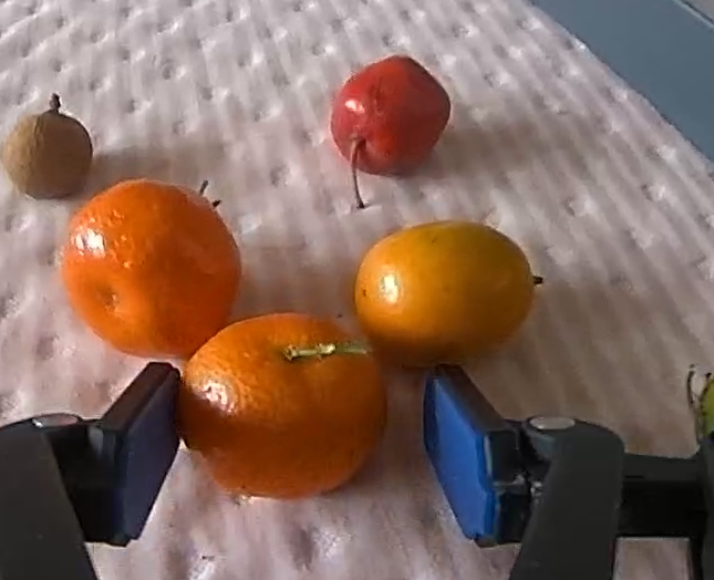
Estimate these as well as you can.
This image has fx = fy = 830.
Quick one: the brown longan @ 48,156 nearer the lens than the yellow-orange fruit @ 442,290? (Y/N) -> N
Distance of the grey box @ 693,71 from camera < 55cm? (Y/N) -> Y
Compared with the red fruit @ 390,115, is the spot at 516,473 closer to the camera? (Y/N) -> Y
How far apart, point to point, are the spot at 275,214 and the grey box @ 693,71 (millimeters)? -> 130mm
